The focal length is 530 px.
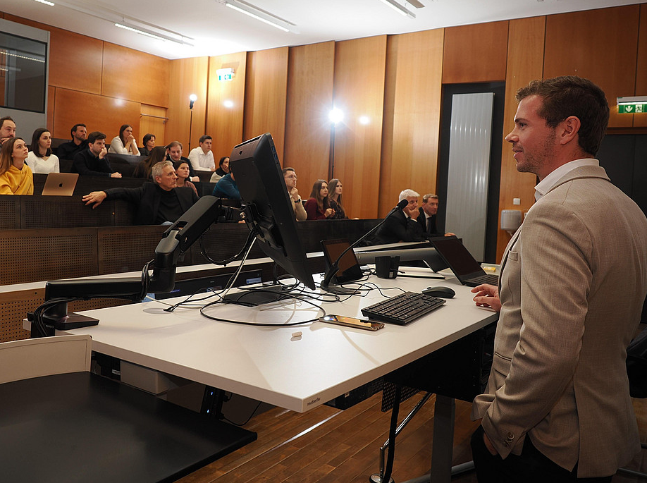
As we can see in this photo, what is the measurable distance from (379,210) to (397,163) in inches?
31.3

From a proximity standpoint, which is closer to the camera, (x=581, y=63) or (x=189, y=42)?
(x=581, y=63)

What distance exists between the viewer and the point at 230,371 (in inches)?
39.5

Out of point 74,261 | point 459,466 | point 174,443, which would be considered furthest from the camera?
point 74,261

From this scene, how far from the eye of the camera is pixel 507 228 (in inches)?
289

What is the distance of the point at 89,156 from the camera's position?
21.3 ft

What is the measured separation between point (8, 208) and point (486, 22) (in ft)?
22.2

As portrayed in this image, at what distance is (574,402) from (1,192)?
14.8ft

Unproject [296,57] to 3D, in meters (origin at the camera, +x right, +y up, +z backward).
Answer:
(-0.46, 3.15, -9.15)

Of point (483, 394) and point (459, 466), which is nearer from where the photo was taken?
point (483, 394)

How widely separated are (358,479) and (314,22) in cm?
718

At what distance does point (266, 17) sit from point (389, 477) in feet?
23.1

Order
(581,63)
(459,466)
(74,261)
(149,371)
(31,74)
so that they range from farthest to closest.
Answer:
(31,74) > (581,63) > (74,261) > (459,466) > (149,371)

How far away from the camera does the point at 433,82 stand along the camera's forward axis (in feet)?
25.9

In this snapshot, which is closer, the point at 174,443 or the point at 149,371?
the point at 174,443

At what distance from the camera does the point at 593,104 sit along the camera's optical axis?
1.25 m

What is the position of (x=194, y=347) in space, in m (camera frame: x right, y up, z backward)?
(-0.28, -0.23, -1.16)

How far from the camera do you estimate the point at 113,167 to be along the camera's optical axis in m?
7.41

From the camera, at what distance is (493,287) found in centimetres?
186

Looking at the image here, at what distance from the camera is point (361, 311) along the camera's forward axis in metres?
1.55

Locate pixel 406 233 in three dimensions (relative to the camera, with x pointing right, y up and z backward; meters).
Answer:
(0.79, 0.07, -5.07)

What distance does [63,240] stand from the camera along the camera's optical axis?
2687 mm

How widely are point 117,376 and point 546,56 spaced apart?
24.4 ft
